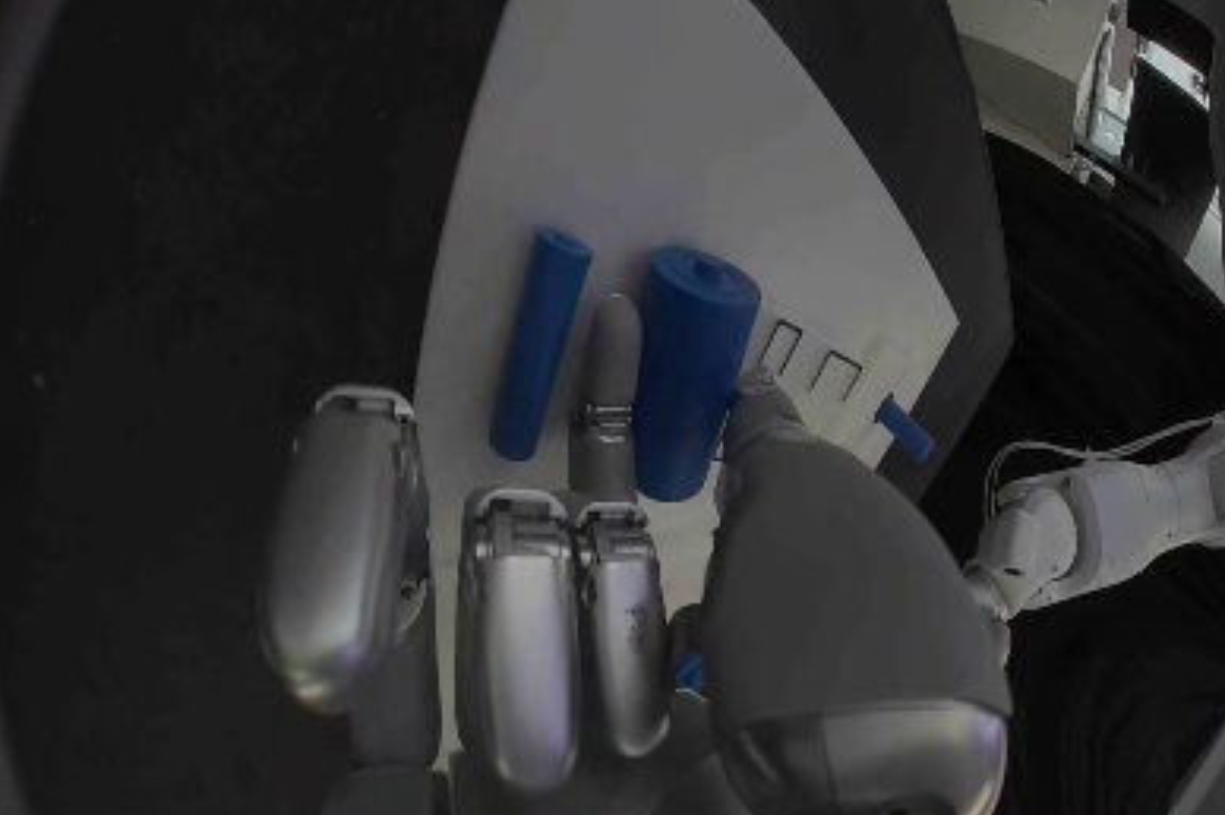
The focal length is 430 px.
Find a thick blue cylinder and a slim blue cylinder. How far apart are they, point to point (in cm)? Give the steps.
Thick blue cylinder: at (686, 355), depth ≈ 11.5 cm
Slim blue cylinder: at (538, 342), depth ≈ 10.1 cm
Gap across the image ≈ 3.7 cm
Depth gap = 11.5 − 10.1 = 1.4 cm
Total distance = √(gap across the image² + depth gap²) = √(3.7² + 1.4²) = 4.0 cm
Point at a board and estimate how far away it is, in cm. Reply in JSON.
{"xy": [563, 108], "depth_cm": 8.7}
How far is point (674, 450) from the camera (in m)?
0.13
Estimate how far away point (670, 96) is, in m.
0.10
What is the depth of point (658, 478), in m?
0.13
